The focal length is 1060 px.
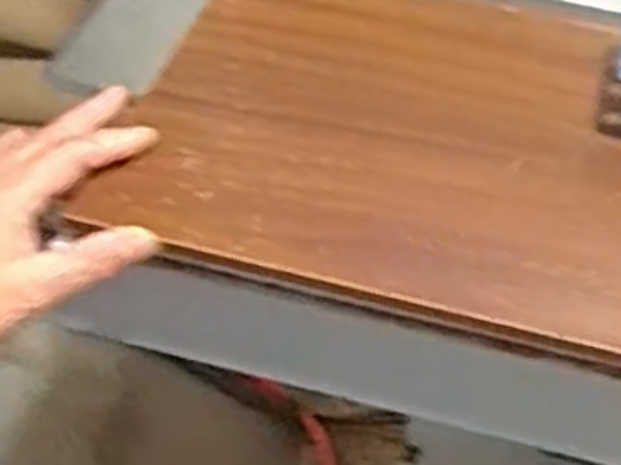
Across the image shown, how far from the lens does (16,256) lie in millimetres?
480

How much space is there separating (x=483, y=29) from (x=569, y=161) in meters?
0.117

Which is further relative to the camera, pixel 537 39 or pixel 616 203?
pixel 537 39

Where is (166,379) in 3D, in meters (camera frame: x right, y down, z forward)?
(-0.209, 0.214, 1.573)

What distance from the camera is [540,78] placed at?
1.913ft

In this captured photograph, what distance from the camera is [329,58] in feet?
1.929

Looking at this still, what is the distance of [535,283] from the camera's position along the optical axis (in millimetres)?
482

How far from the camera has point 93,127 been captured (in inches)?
20.62

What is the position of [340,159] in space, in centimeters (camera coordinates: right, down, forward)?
(1.6, -3.7, 53.6)

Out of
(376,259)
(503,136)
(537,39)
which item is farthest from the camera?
(537,39)

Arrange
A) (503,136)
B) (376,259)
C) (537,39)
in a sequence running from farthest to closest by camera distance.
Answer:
1. (537,39)
2. (503,136)
3. (376,259)

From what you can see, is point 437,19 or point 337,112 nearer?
point 337,112

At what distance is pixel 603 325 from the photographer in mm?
470

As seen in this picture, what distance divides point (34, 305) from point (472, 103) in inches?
9.82

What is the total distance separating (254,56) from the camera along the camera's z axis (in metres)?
0.584

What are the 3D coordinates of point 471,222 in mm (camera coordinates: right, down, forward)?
(77, -5, 506)

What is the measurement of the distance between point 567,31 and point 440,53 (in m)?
0.080

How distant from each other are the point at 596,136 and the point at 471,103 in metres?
0.069

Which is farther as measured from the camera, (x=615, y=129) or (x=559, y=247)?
(x=615, y=129)

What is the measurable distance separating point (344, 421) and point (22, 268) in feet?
3.509

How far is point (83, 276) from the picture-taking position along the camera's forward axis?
48.8cm

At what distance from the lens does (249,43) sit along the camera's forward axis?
590 millimetres

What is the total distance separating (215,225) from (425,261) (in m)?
0.100
